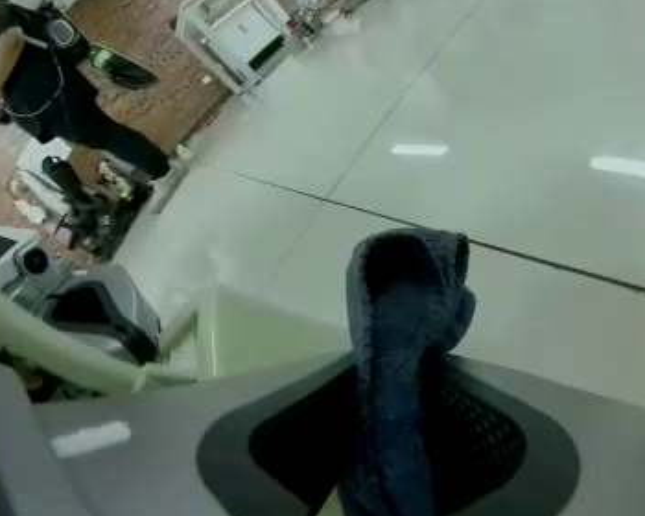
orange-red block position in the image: no orange-red block visible
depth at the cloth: 0.084 metres
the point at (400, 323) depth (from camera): 0.088 metres
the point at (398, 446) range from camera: 0.078 metres
